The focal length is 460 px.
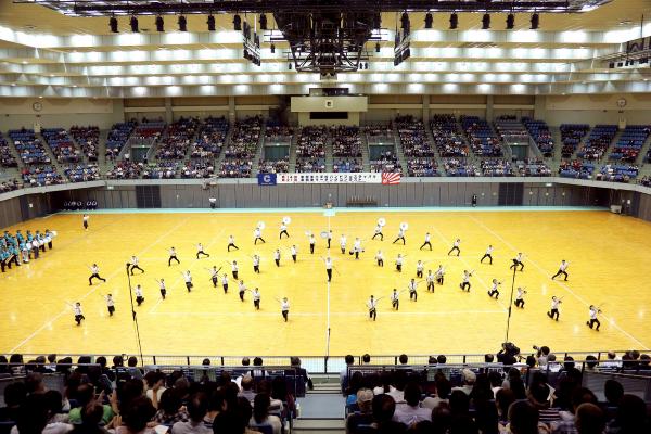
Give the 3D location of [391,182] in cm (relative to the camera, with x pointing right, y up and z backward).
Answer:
(593, 309, -4147)

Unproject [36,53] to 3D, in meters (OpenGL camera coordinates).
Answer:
(-17.02, 9.61, -27.02)

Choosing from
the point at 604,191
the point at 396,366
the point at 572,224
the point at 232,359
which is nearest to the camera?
the point at 396,366

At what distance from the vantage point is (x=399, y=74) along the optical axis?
39.7 metres

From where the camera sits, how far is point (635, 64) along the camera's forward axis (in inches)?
1025

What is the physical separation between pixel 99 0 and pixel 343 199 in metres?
29.7

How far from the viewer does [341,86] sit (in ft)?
146

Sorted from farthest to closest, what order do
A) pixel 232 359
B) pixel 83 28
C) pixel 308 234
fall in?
1. pixel 308 234
2. pixel 83 28
3. pixel 232 359

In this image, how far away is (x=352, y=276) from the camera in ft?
76.7

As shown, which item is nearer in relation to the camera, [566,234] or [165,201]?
[566,234]

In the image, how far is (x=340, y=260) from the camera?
26047mm

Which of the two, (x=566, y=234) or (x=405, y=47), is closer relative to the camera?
(x=405, y=47)

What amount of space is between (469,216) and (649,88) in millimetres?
18175

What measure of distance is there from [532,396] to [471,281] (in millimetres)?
17205

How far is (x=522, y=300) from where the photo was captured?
1891 centimetres

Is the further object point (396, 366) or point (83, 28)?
point (83, 28)

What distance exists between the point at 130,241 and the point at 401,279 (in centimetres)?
1863

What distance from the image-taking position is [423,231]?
108 ft

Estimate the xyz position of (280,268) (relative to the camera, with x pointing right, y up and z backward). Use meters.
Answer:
(-2.41, -2.76, -24.56)

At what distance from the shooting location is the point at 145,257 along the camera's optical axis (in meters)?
26.8

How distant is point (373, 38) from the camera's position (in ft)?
69.5

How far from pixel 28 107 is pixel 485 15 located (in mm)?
46560

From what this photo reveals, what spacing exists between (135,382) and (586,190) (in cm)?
4542
